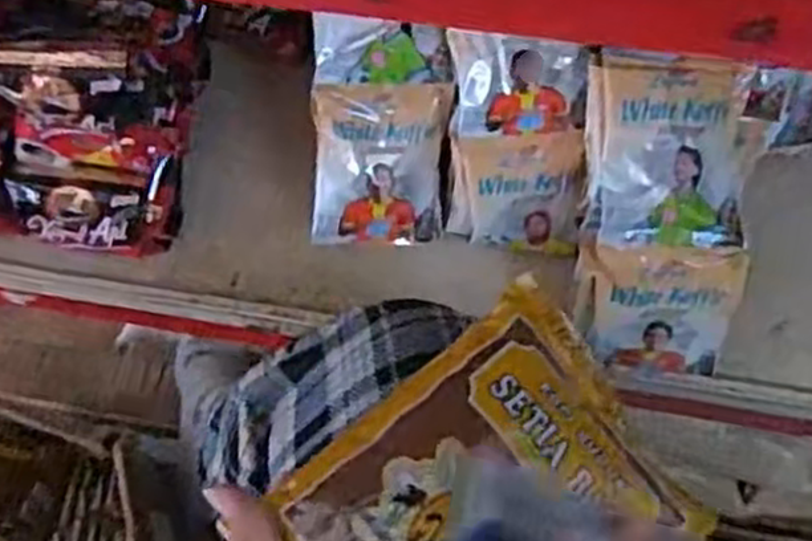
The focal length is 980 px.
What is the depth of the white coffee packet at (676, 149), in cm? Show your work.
Edges: (666, 56), (666, 246)
Real span ≈ 10.4 cm
Apparent span = 246 − 56 = 190 px
Depth = focal length × real span / apparent span = 980 × 10.4 / 190 = 53.6 cm
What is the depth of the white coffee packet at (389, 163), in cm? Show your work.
Edges: (381, 86), (381, 243)
Real span ≈ 9.7 cm
Apparent span = 243 − 86 = 157 px
Depth = focal length × real span / apparent span = 980 × 9.7 / 157 = 60.5 cm
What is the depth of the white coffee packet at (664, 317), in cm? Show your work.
Edges: (577, 296), (743, 296)
Real span ≈ 9.5 cm
Apparent span = 743 − 577 = 166 px
Depth = focal length × real span / apparent span = 980 × 9.5 / 166 = 56.1 cm
